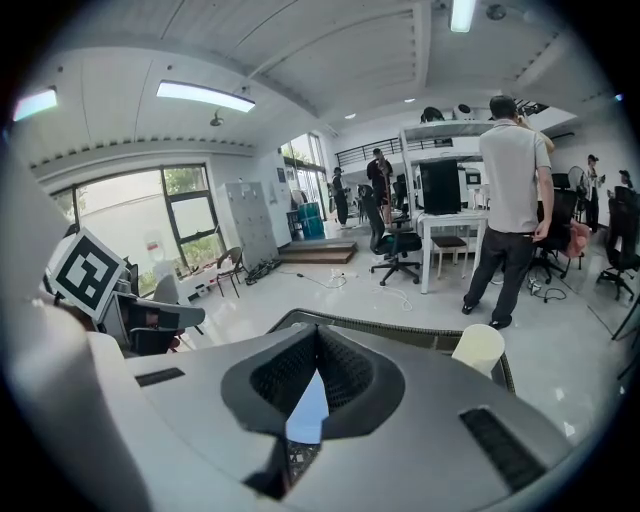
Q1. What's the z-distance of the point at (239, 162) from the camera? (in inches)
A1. Looks like 114.1 inches.

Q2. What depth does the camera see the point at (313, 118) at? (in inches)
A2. 87.2 inches from the camera.

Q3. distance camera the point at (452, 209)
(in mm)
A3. About 1042 millimeters from the camera.

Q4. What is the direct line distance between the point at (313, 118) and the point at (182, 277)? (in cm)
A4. Estimated: 372.5 centimeters.

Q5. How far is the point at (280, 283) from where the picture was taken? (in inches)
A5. Close to 87.7 inches.

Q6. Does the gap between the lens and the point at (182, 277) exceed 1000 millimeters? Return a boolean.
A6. True

